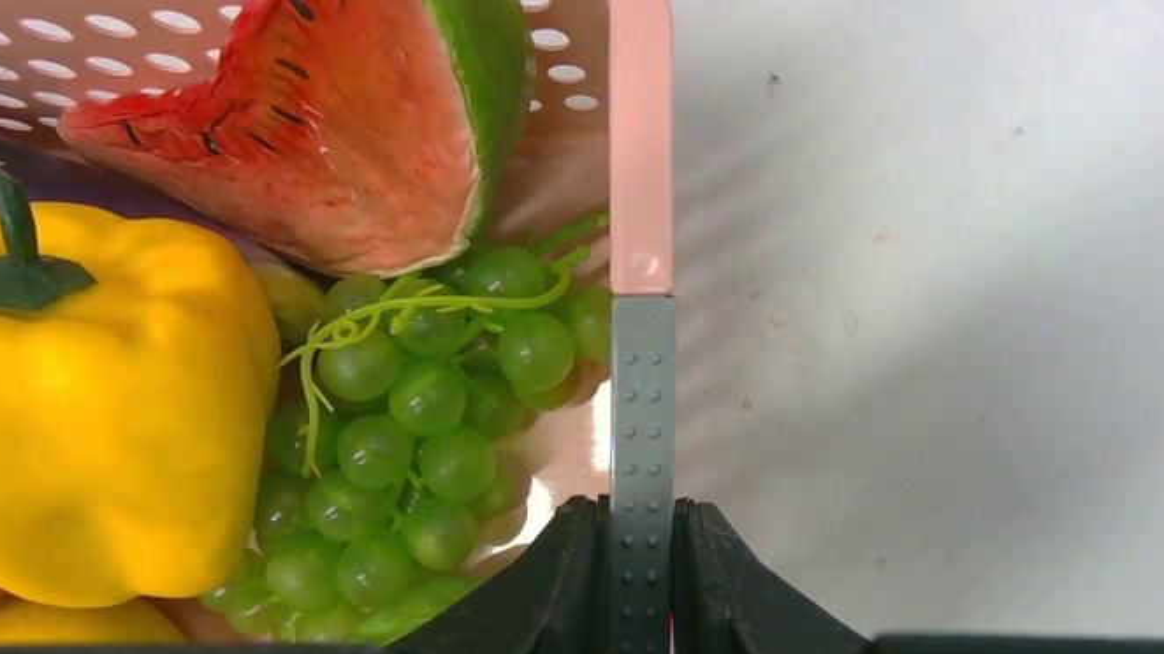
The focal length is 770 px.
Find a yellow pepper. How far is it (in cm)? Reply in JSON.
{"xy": [99, 333], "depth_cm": 13.9}
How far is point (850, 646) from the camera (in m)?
0.08
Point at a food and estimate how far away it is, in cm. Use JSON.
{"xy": [336, 148], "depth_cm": 15.6}
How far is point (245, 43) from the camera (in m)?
0.14
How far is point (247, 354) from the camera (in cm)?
16.1
